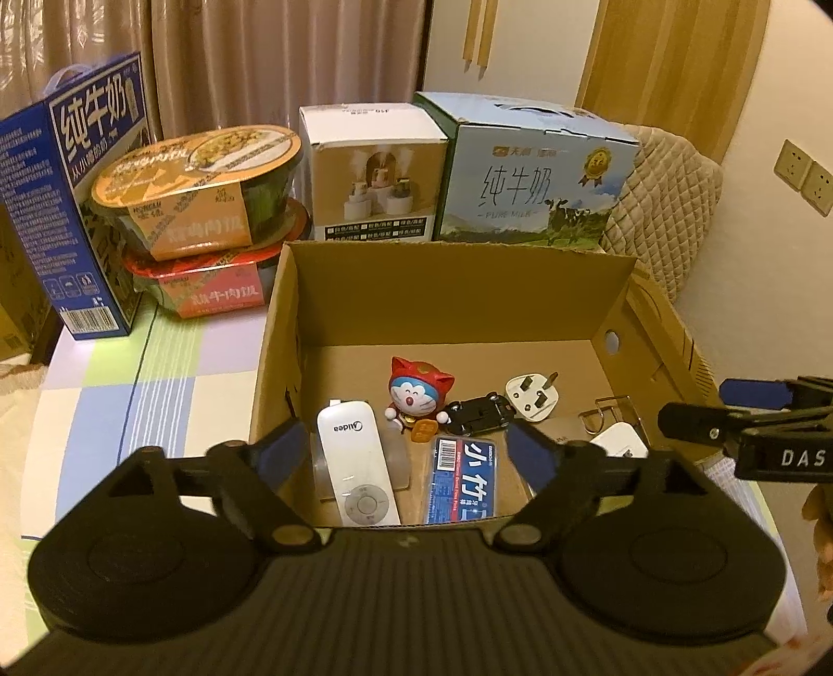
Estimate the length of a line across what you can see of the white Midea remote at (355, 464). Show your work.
Real size ≈ 4.0 cm
Endpoints: (328, 472), (384, 457)
Size in the image = √((384 - 328)² + (472 - 457)²) = 58 px
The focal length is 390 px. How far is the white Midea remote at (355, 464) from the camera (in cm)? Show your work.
Distance from the camera = focal length × real size / size in the image = 390 × 4.0 / 58 = 26.9 cm
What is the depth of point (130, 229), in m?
0.27
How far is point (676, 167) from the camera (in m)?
0.55
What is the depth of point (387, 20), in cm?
96.6
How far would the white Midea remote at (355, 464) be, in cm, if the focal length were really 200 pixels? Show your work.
Distance from the camera = focal length × real size / size in the image = 200 × 4.0 / 58 = 13.8 cm
